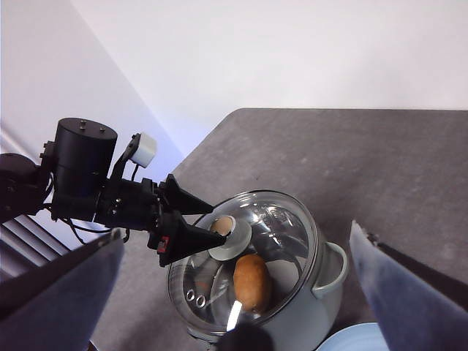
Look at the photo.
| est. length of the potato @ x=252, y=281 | 8.2 centimetres |
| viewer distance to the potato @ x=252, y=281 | 47.4 centimetres |
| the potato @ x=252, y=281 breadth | 5.4 centimetres |
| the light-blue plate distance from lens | 44.2 centimetres |
